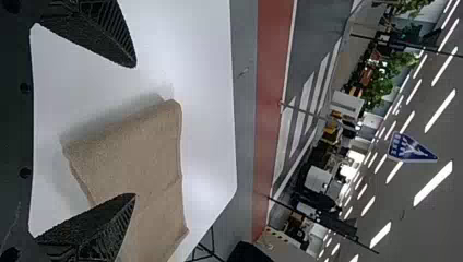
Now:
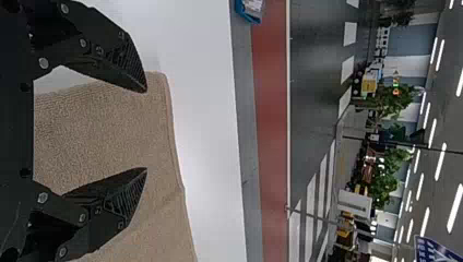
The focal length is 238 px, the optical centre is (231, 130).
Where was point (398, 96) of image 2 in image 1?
out of view
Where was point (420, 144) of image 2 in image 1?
[431, 47]
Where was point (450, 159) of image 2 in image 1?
[455, 64]
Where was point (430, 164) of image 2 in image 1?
[432, 69]
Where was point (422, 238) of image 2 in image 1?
[399, 134]
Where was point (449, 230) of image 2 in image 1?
[425, 131]
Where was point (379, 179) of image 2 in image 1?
[376, 83]
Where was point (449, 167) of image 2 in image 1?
[450, 72]
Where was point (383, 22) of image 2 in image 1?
out of view
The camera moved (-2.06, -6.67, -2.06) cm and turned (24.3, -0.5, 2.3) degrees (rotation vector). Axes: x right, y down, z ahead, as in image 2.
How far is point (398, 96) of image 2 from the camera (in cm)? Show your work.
Same point in image 1: out of view, so can't triangulate
Depth by eye ≈ 787.4 cm
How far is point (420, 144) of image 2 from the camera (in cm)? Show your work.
Same point in image 1: (431, 47)
Lens distortion: small
Without the rotation = (431, 47) rotated by (-24.3, 0.5, -2.3) degrees = (421, 143)
Parallax in x = 421 − 420 = 1 px, too small to triangulate
Depth by eye ≈ 550.7 cm
